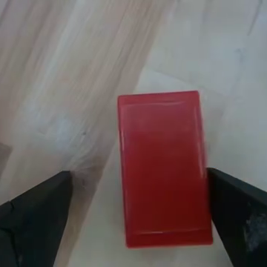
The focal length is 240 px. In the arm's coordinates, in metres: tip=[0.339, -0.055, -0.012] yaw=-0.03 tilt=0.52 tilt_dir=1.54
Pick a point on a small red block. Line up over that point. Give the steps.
Small red block: at (164, 170)
Spot straight below the gripper: (140, 177)
Error right in the image ≈ 0.008 m
Error up in the image ≈ 0.003 m
Image right, in the arm's axes = (cos(yaw), sin(yaw)) = (cos(-0.03), sin(-0.03)) = (1.000, -0.030)
Image up, in the arm's axes = (-sin(yaw), cos(yaw)) = (0.030, 1.000)
Move = error right × image right + error up × image up = 0.008 × (1.000, -0.030) + 0.003 × (0.030, 1.000) = (0.008, 0.003) m
Target = tip + move = (0.339, -0.055) + (0.008, 0.003) = (0.347, -0.052) m
Length of the move = √(0.008² + 0.003²) = 0.009 m
Lined up already (within 0.02 m)? 0.009 < 0.02, so yes
